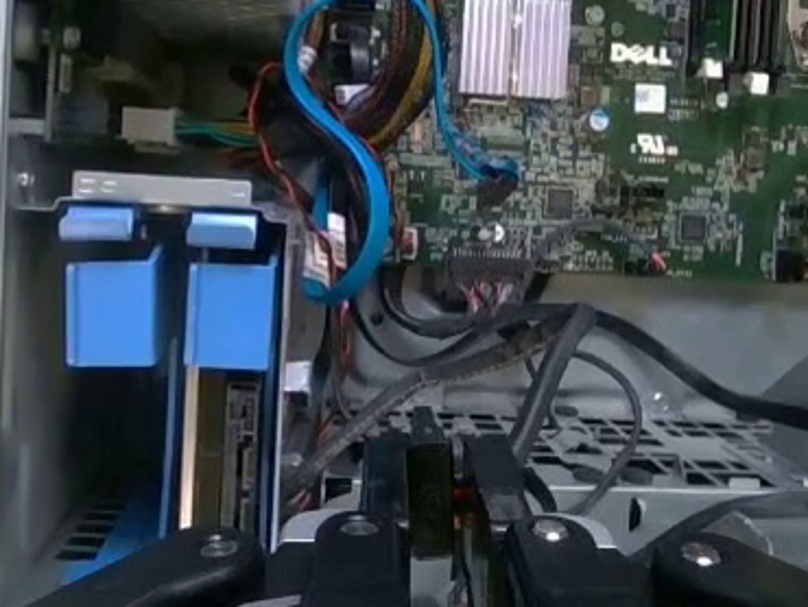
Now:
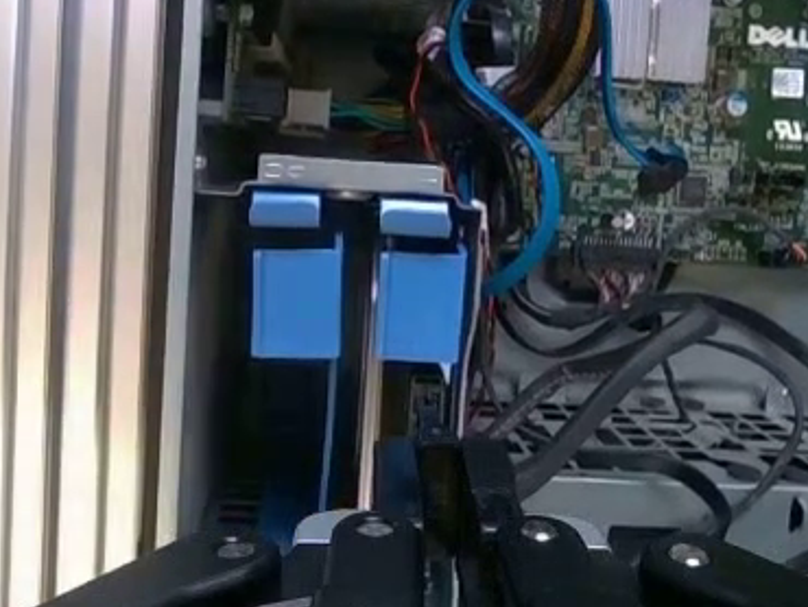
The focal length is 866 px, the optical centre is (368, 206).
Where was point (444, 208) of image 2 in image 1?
[251, 221]
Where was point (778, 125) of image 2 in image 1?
[641, 139]
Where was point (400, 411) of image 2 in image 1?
[217, 417]
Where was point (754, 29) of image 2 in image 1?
[616, 47]
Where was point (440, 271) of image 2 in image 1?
[248, 281]
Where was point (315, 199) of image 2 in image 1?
[129, 213]
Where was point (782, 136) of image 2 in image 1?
[646, 150]
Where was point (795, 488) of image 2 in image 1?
[634, 488]
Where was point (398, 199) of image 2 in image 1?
[209, 213]
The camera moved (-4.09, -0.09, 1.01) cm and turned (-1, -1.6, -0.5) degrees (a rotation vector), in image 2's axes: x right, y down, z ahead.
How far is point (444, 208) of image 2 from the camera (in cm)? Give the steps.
Same point in image 1: (251, 221)
Lens distortion: small
Corrected for the turn = (251, 221) rotated by (1, 1.6, 0.5) degrees = (275, 205)
Shift in x = 275 − 444 = -169 px
Pixels from centre = 275 − 368 = -93 px
Depth = (focal length × move right − pixels from centre × move ahead) / shift = (866 × (-4.09) − (-93) × 1.01) / (-169) = (-3541.94 − (-93.93)) / (-169) = -3448.01 / (-169) = 20.4 cm
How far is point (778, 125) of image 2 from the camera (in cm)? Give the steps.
Same point in image 1: (641, 139)
Lens distortion: small
Corrected for the turn = (641, 139) rotated by (1, 1.6, 0.5) degrees = (669, 126)
Shift in x = 669 − 778 = -109 px
Pixels from centre = 669 − 368 = 301 px
Depth = (focal length × move right − pixels from centre × move ahead) / shift = (866 × (-4.09) − 301 × 1.01) / (-109) = (-3541.94 − 304.01) / (-109) = -3845.95 / (-109) = 35.3 cm
